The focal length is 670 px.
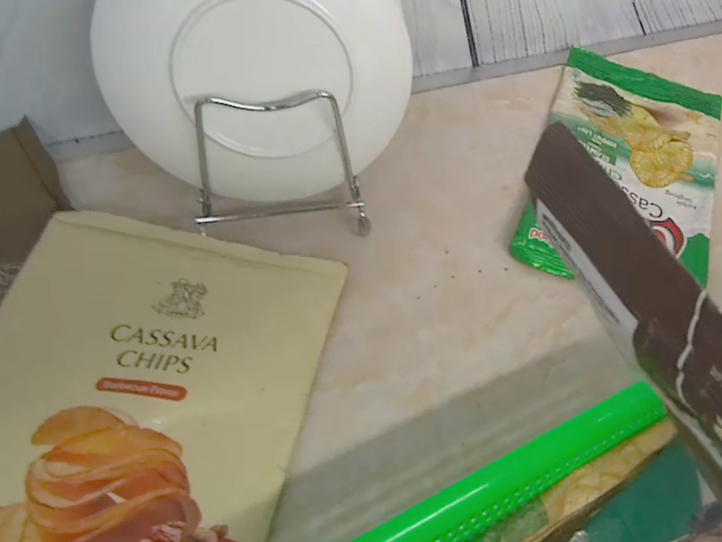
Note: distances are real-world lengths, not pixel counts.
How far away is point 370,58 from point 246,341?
202 millimetres

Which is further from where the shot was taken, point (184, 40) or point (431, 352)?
point (431, 352)

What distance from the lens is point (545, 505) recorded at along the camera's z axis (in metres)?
0.412

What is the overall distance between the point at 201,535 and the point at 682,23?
2.249 ft

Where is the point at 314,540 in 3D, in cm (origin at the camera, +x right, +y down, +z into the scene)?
(-2.0, 15.3, 47.0)

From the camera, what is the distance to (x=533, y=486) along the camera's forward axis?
41.1cm

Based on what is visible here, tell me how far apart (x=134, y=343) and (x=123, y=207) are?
111 mm

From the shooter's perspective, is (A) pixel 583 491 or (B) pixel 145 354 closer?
(A) pixel 583 491

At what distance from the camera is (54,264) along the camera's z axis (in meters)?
0.542

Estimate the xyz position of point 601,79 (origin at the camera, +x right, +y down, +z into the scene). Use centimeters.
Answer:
(25.0, -19.0, 67.8)

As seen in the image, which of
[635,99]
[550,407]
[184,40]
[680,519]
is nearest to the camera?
[680,519]

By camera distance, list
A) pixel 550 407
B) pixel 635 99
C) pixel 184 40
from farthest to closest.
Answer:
pixel 635 99, pixel 550 407, pixel 184 40

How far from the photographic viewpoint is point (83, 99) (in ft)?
1.982

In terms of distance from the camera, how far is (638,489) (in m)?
0.405

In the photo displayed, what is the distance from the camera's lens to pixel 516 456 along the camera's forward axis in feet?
1.317

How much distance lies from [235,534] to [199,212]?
0.223 m

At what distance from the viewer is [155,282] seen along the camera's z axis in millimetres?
542

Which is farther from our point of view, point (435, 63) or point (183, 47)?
point (435, 63)

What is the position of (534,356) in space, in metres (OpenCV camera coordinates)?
(0.134, 0.065, 0.525)

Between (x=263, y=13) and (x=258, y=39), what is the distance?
1.6cm

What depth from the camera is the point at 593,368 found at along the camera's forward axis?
52.0 centimetres

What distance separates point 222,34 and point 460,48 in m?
0.277

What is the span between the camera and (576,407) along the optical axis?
507mm
